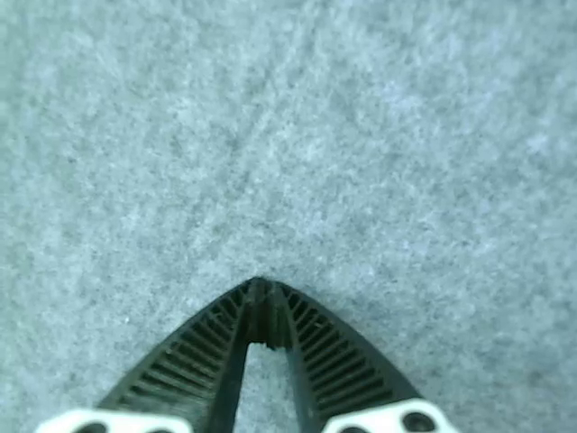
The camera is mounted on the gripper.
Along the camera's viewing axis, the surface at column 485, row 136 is 101 mm out.
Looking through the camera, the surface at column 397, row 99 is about 104 mm away.
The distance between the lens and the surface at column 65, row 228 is 130 mm.
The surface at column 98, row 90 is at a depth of 120 mm.
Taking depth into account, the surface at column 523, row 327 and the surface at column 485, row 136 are 51 mm apart.
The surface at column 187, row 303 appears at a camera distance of 126 mm.
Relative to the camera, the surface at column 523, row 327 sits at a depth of 107 mm.
